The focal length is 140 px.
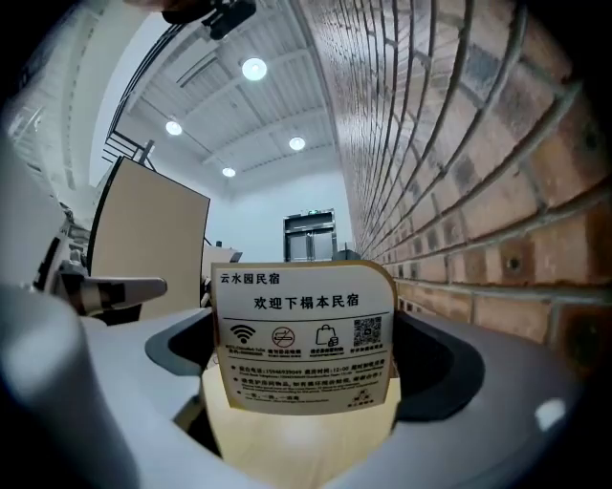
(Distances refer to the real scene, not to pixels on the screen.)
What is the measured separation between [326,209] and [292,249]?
192.7 centimetres

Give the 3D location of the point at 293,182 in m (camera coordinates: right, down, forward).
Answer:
(-0.474, -2.432, 5.670)

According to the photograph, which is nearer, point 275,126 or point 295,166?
point 275,126

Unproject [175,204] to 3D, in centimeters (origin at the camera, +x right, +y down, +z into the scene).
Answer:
(-109.4, -31.3, 95.7)

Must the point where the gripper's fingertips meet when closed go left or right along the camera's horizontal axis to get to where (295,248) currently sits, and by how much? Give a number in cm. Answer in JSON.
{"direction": "left", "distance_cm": 30.9}

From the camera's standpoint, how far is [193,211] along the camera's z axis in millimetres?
1118

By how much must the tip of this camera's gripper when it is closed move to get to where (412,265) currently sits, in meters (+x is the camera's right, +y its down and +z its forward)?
(0.306, 0.014, 0.235)

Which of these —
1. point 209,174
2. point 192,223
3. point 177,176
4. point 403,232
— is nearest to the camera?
point 403,232

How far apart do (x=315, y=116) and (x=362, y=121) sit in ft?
15.136

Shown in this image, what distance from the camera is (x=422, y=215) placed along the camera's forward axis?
266 millimetres

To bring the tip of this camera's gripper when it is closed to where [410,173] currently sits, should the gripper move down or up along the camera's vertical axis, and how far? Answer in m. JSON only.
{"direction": "up", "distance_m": 0.218}

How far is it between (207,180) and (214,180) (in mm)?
393

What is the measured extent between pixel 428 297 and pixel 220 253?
4191mm

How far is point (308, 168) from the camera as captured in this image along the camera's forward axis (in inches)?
219.00

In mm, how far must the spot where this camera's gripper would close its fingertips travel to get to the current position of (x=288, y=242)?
5284

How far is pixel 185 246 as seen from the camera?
1.029 m

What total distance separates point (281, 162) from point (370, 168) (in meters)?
6.342

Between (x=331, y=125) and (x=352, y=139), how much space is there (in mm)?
4203

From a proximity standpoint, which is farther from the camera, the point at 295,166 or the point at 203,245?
the point at 295,166

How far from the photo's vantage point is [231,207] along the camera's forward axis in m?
6.483

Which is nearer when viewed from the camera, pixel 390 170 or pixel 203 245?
pixel 390 170

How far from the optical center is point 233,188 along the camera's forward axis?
666.8cm

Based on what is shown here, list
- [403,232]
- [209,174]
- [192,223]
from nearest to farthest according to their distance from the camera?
[403,232], [192,223], [209,174]

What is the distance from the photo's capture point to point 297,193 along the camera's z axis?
5.530 meters

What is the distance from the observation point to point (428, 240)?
24.8 centimetres

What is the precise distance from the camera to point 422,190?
0.248 meters

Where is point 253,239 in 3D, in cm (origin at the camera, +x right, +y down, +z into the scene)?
(-210.5, -10.4, 578.1)
